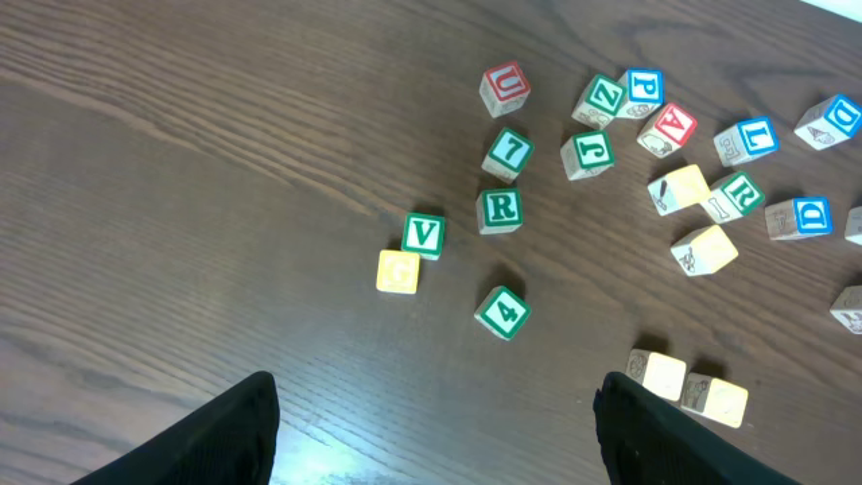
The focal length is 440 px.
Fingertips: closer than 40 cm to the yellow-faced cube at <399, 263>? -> yes
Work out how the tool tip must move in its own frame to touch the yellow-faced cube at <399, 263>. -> left: 2.6 cm, then down: 8.8 cm, then forward: 22.0 cm
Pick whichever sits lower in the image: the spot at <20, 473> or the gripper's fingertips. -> the spot at <20, 473>
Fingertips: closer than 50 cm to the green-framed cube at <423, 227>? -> yes
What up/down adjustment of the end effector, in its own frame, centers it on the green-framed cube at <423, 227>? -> down: 6.5 cm
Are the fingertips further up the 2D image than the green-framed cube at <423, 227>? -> no
